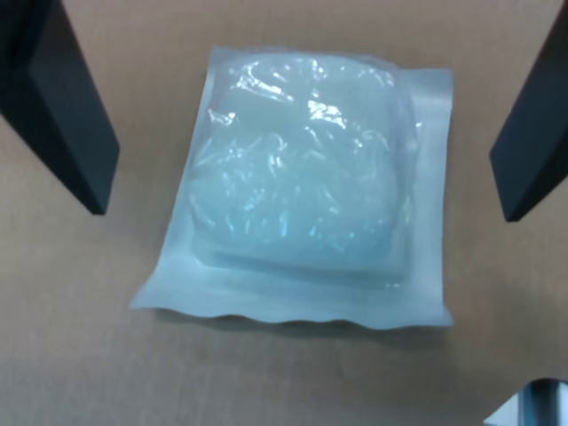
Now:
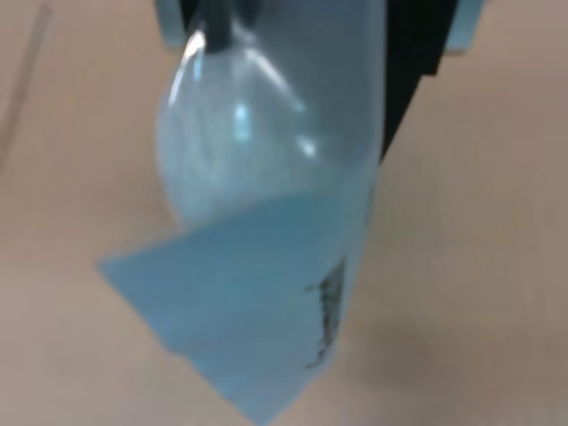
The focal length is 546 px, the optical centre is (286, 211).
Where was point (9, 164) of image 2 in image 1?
out of view
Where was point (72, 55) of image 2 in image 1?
out of view
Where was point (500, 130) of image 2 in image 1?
out of view
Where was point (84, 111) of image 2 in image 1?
out of view
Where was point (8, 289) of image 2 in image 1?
out of view
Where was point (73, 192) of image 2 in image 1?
out of view
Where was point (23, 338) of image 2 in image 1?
out of view
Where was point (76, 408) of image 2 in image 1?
out of view
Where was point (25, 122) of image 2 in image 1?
out of view
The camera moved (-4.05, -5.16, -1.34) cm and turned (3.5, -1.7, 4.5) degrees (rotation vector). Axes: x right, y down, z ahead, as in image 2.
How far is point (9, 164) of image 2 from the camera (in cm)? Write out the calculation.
Same point in image 1: out of view, so can't triangulate
Estimated depth ≈ 21.1 cm
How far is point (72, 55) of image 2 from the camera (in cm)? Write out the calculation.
Same point in image 1: out of view, so can't triangulate
Estimated depth ≈ 23.1 cm
